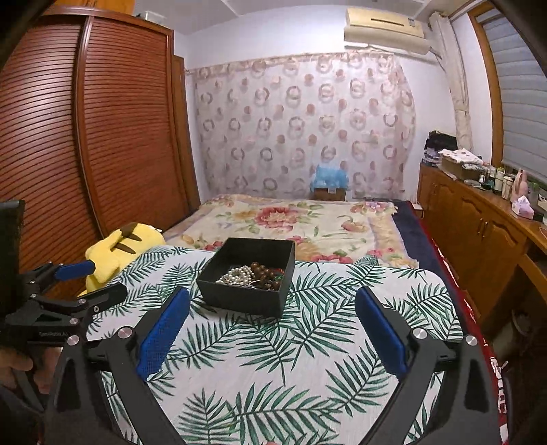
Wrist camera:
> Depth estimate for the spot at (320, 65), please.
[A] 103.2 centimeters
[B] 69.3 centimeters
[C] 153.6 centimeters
C
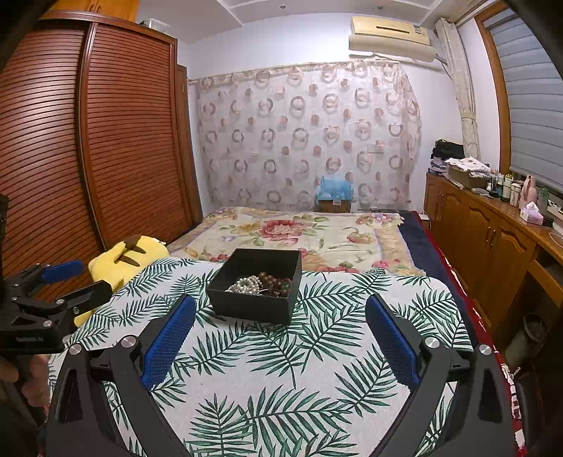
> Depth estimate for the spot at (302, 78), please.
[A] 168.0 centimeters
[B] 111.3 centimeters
A
